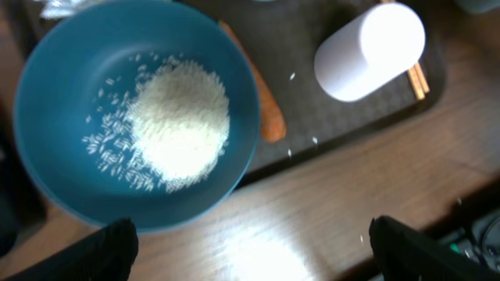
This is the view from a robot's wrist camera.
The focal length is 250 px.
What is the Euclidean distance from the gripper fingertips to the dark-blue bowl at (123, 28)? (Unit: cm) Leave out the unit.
23.9

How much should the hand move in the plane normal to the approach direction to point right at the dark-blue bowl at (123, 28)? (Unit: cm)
left 12.3; up 6.3

